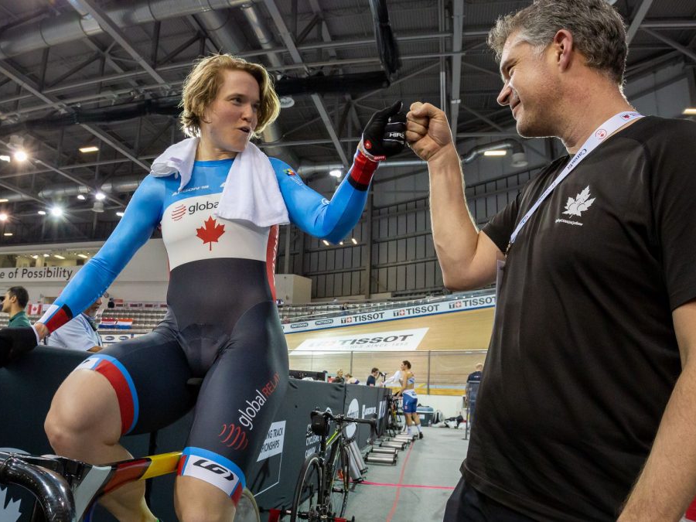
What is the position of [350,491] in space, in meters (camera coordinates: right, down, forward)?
(0.03, 2.43, 5.16)

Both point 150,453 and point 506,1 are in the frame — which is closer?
point 150,453

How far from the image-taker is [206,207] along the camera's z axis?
1.65 m

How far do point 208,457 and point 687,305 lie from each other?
1.06 m

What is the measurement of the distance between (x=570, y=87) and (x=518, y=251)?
0.41 meters

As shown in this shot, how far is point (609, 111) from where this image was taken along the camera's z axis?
1.15 metres

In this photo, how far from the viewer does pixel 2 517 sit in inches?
58.8

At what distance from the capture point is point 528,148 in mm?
20148

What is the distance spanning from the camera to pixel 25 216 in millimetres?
30523

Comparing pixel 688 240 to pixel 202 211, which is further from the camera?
pixel 202 211

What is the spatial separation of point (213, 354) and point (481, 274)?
812mm

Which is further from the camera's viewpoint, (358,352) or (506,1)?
(358,352)

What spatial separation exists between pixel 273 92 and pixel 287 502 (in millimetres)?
3351

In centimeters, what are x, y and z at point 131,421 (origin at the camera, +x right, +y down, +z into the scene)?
(-57, 42, 126)

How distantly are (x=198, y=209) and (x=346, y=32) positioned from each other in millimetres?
13093

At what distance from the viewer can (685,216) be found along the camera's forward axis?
31.7 inches

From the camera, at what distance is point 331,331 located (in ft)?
55.7

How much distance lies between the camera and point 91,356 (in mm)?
1334

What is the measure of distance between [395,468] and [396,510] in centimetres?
223

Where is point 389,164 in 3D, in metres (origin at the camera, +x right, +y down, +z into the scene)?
(1.72, -4.04, 20.53)

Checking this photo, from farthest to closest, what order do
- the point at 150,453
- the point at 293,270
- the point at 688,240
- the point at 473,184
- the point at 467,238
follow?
the point at 293,270 → the point at 473,184 → the point at 150,453 → the point at 467,238 → the point at 688,240

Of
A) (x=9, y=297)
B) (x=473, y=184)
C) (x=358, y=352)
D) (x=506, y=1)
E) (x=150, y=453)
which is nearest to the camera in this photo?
(x=150, y=453)

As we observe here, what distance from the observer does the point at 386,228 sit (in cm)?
2501
